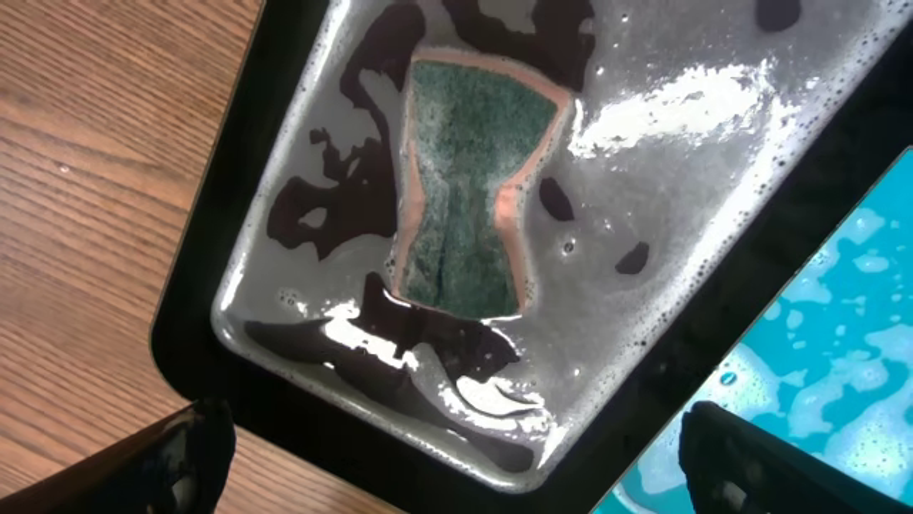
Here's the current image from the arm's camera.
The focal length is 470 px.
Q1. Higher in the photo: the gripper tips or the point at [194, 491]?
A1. the gripper tips

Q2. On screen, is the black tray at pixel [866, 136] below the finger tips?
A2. no

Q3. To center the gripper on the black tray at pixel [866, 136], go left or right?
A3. right

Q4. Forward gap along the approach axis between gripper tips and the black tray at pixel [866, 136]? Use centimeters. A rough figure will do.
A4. approx. 8 cm

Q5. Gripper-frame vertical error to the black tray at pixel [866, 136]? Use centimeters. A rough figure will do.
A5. up by 4 cm

